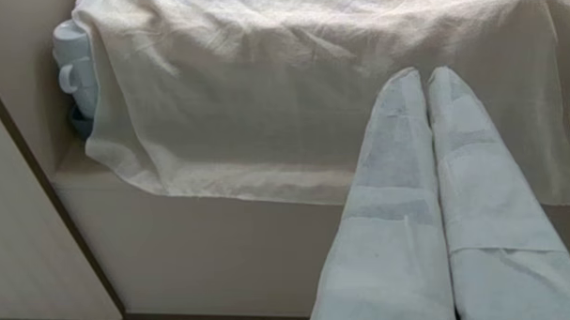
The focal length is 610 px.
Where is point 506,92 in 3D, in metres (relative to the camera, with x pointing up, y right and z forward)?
(0.088, 0.289, 0.769)

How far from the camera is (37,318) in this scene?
1.207 metres

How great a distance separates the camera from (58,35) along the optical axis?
0.860 metres

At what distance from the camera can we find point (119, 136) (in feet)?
2.990

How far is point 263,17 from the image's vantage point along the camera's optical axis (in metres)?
0.834

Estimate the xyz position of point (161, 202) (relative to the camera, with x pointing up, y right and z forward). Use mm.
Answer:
(-59, -174, 923)

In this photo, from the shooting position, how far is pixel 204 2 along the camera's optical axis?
859mm

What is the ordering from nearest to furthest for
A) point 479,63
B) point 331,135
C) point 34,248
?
point 479,63, point 331,135, point 34,248

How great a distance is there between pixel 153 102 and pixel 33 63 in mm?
161

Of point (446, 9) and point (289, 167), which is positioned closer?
point (446, 9)

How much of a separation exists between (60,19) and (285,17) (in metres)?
0.328

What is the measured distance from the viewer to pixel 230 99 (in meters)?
0.874

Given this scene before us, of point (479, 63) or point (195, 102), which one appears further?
point (195, 102)

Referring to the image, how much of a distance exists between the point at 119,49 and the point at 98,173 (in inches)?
7.30

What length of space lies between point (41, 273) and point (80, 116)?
29.6cm

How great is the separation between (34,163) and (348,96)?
0.435 metres

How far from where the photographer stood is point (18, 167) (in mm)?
884

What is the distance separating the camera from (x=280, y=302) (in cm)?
110.3

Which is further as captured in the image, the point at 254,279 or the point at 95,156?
the point at 254,279

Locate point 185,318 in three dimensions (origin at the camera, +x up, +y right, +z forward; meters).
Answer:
(-0.289, -0.176, 1.181)

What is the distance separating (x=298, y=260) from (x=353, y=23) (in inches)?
15.59

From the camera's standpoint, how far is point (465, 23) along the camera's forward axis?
0.758 metres

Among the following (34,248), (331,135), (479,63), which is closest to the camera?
(479,63)
